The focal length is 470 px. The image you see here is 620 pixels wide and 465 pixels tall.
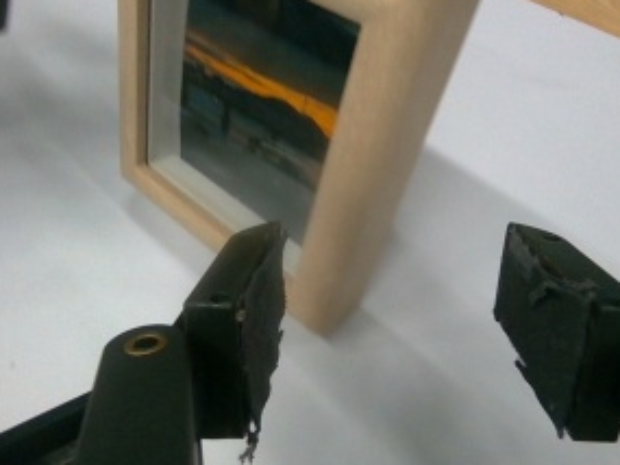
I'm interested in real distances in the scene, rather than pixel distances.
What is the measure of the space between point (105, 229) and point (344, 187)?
12.4 centimetres

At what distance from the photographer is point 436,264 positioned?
19.6cm

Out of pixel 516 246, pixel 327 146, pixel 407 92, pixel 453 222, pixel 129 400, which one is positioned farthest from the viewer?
pixel 453 222

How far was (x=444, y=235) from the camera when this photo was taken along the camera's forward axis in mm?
204

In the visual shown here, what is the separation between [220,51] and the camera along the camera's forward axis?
0.168m

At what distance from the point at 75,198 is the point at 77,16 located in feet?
0.530

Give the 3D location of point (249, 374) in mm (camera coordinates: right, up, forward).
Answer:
(-9, -21, 70)

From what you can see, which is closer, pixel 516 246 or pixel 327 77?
pixel 516 246

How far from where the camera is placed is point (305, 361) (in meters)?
0.175

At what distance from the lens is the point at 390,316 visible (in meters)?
0.183

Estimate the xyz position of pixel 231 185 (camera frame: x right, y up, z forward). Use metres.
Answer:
(-0.030, 0.018, 0.189)

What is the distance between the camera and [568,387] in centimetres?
7.1

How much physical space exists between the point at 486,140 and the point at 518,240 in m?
0.166

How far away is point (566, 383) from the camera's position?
0.071m

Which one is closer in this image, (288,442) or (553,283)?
(553,283)

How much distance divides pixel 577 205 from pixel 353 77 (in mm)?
141

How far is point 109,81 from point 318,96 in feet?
0.595

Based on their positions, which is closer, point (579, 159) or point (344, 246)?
point (344, 246)

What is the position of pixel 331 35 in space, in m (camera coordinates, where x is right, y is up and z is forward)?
(0.006, 0.056, 0.136)

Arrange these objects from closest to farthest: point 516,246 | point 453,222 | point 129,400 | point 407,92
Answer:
1. point 129,400
2. point 516,246
3. point 407,92
4. point 453,222

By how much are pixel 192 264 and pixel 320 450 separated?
3.62 inches

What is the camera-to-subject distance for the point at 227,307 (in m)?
0.066

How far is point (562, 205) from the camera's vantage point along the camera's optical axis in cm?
21.0
